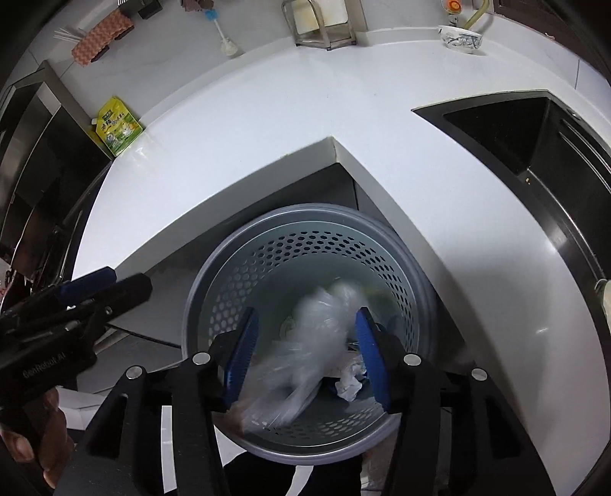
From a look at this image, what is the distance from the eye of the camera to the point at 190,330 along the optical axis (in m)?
0.239

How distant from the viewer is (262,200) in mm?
248

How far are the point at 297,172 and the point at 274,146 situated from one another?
0.037 m

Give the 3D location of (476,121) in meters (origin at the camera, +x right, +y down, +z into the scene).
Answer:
(0.181, -0.148, 0.168)

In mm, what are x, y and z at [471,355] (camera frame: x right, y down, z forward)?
(111, 64, 120)

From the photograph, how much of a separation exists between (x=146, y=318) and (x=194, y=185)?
0.302m

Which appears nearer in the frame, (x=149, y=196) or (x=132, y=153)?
(x=149, y=196)

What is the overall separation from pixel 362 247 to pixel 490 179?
15.7 cm

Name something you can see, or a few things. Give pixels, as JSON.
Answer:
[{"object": "sink", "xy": [535, 145]}, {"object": "falling bag", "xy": [317, 324]}]

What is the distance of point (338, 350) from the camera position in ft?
1.145

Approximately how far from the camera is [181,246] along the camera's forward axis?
24.3 centimetres

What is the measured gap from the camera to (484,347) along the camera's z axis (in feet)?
0.331

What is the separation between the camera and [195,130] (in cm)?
31.7

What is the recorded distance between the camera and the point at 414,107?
0.644 feet

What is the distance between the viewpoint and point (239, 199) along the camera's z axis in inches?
8.94

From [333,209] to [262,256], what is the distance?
0.119 metres

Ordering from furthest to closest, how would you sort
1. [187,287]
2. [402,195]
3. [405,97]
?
[187,287] → [405,97] → [402,195]

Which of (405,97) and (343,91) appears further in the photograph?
(343,91)
